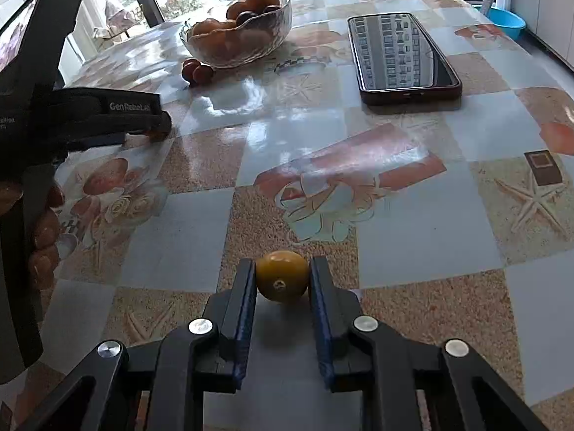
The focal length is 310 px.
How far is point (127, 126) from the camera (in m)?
0.154
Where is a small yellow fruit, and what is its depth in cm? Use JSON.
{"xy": [283, 275], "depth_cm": 10.8}
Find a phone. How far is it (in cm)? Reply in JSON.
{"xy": [401, 56], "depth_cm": 21.2}
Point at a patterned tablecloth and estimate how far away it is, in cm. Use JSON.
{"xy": [411, 240], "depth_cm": 12.7}
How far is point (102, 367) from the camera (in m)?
0.054
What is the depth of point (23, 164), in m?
0.099
